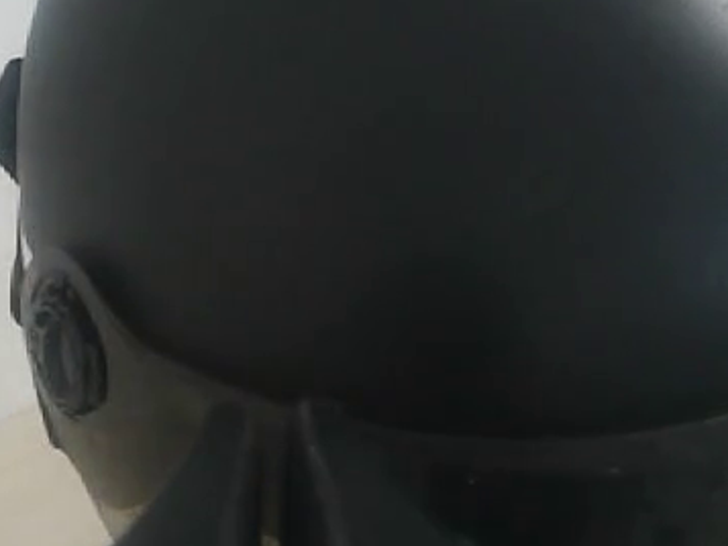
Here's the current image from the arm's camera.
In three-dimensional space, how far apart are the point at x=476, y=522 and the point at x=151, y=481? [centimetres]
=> 4.5
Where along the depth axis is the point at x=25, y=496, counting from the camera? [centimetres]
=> 58.5
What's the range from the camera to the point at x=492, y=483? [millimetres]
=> 119
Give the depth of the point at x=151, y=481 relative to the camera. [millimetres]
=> 137
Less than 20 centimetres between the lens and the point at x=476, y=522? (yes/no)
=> yes
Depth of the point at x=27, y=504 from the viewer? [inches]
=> 22.7
